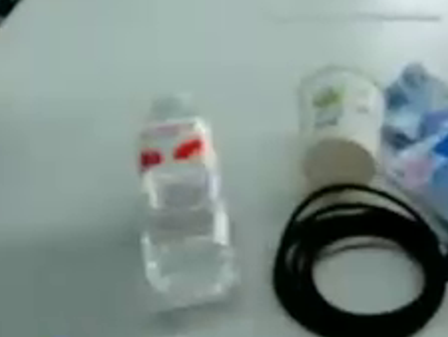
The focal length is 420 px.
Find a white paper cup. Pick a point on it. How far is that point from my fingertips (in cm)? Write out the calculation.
Where the fingertips would meet: pixel (261, 335), depth ≈ 12.4 cm
White paper cup: pixel (341, 100), depth ≈ 29.7 cm
Forward = object depth - fingertip depth = 29.7 - 12.4 = 17.3 cm
Right of the fingertips ≈ 5.4 cm
Down from the fingertips ≈ -10.1 cm
Straight-line distance = √(forward² + right² + down²) = √(17.3² + 5.4² + (-10.1)²) = 20.7 cm
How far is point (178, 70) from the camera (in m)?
0.454
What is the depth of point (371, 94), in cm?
31.1
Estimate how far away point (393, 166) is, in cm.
33.0
